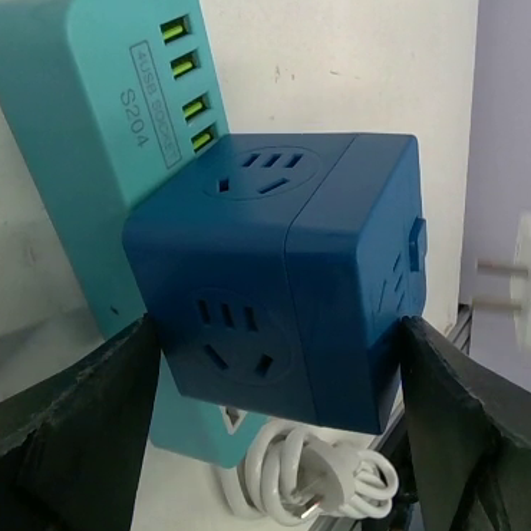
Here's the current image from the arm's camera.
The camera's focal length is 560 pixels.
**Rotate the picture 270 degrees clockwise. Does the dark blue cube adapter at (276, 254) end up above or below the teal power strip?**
above

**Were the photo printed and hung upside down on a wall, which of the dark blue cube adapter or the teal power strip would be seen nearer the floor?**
the teal power strip

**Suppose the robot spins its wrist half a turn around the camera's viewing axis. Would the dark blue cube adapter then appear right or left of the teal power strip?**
left

